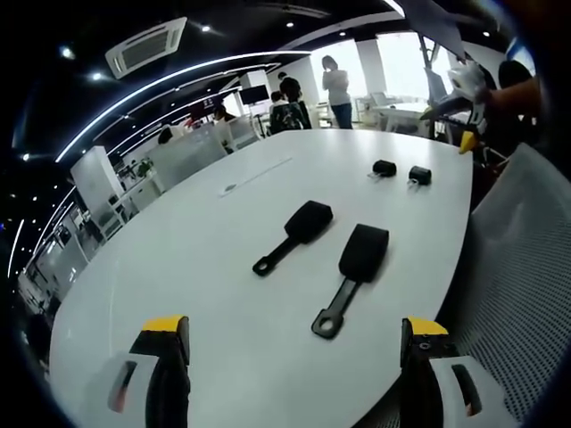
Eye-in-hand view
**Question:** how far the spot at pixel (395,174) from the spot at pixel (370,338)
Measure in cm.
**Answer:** ~37.3 cm.

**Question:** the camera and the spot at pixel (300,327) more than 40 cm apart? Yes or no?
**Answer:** No.

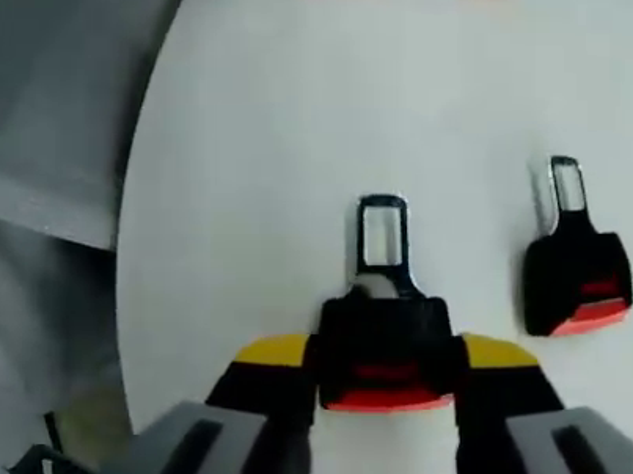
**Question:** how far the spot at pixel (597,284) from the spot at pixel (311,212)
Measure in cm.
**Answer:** ~13.1 cm.

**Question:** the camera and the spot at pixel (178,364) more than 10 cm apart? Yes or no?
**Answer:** Yes.

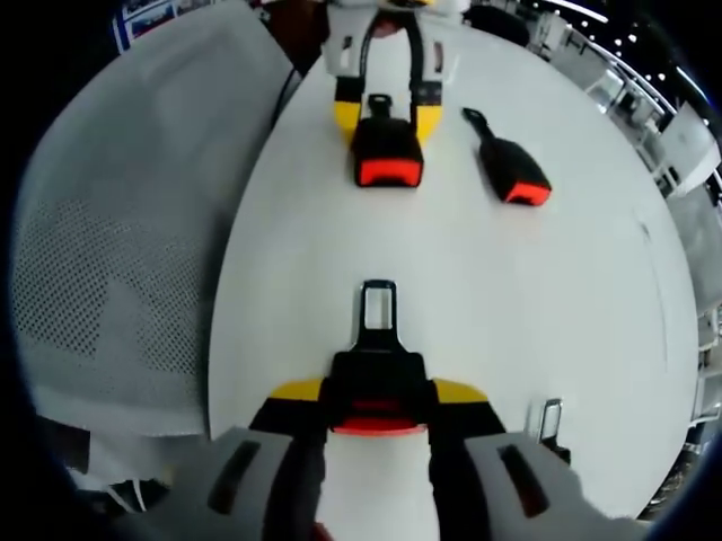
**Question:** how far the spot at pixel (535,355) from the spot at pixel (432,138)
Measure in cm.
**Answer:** ~21.4 cm.

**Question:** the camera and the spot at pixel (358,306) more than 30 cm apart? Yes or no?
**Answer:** No.

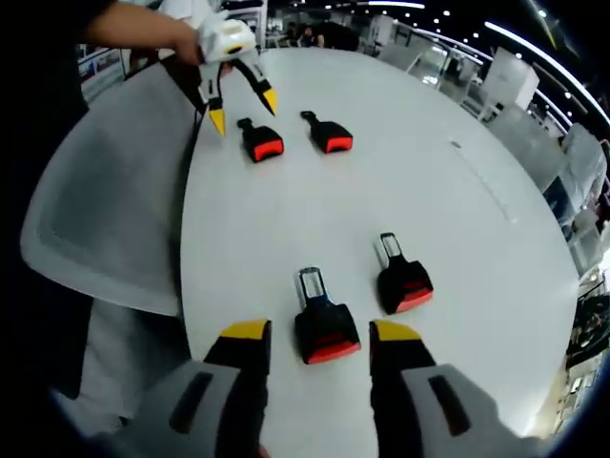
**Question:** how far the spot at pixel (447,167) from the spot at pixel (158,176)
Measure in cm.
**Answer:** ~51.0 cm.

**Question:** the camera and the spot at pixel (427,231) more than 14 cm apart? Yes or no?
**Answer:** Yes.

